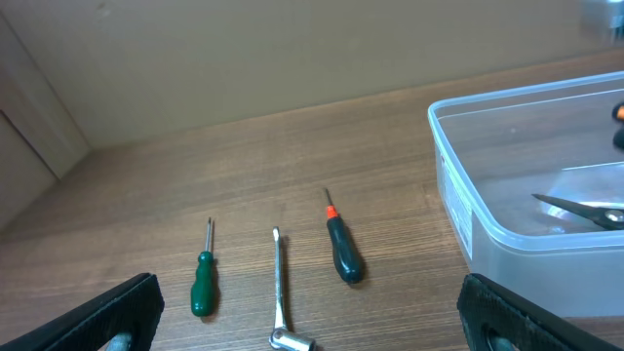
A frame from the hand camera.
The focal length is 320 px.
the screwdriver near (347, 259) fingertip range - 7.5 inches
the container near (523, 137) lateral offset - right: 8.2 inches
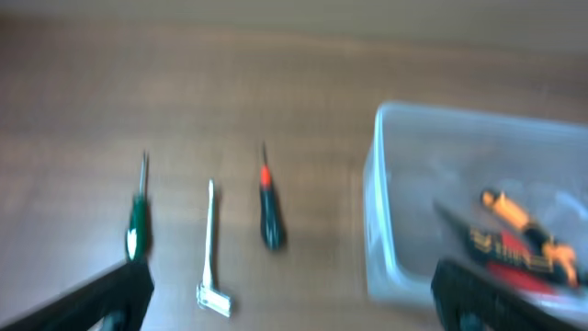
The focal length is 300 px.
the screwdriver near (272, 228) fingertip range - 8.5 inches
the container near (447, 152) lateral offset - right: 7.0 inches
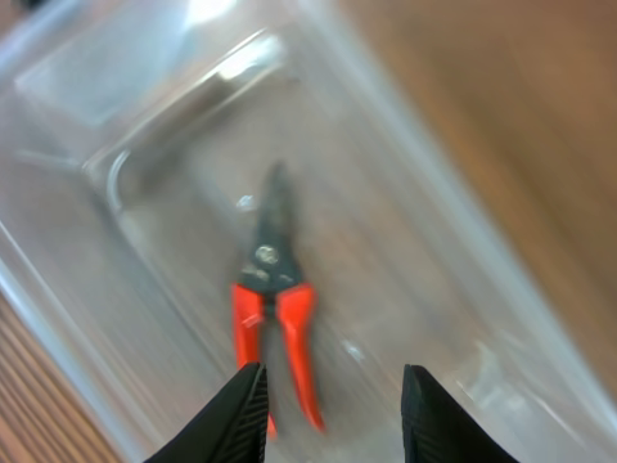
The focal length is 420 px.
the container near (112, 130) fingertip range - 10.3 inches
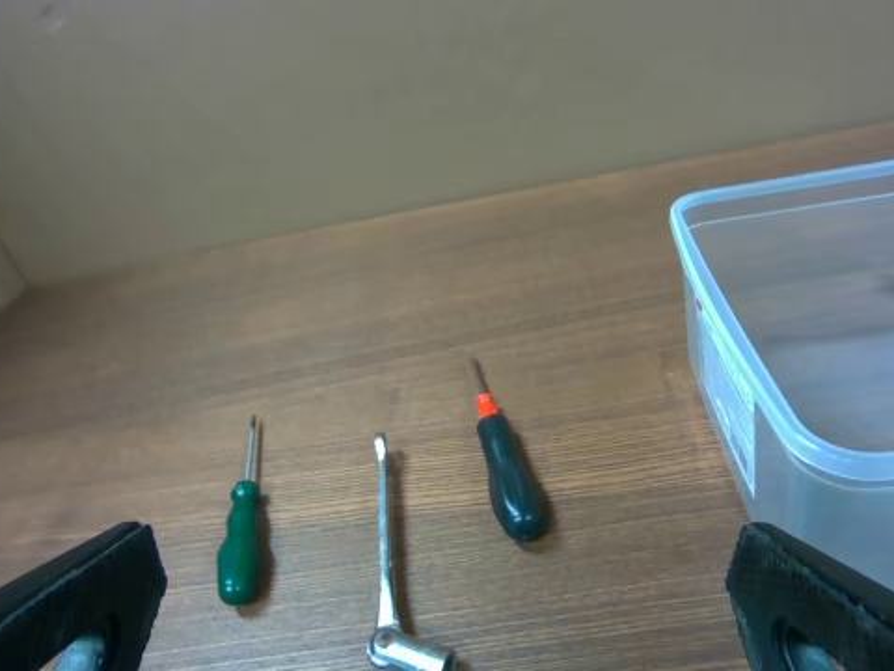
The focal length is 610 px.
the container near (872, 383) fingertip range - 12.1 inches
